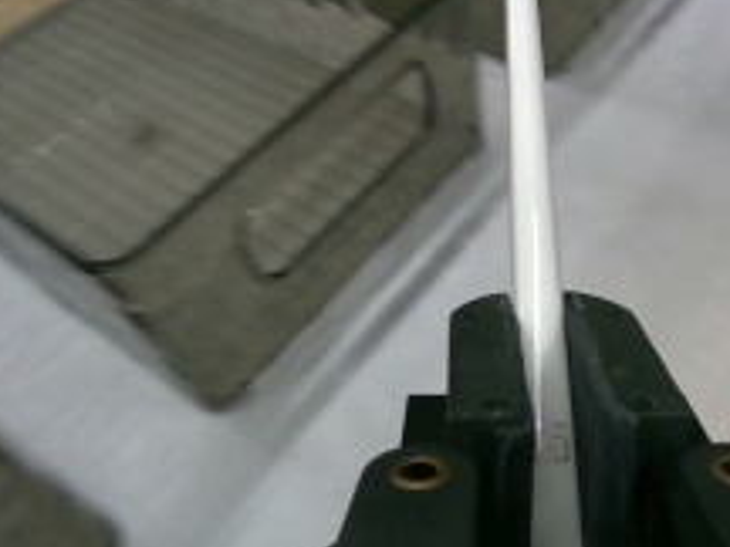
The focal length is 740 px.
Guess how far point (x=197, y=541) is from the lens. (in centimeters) 21.6 cm
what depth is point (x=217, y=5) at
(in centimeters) 36.7 cm
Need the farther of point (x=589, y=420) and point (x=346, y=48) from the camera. Point (x=346, y=48)
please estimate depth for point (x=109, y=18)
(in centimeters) 39.6 cm
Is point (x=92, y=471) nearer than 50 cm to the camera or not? Yes
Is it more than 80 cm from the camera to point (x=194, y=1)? No
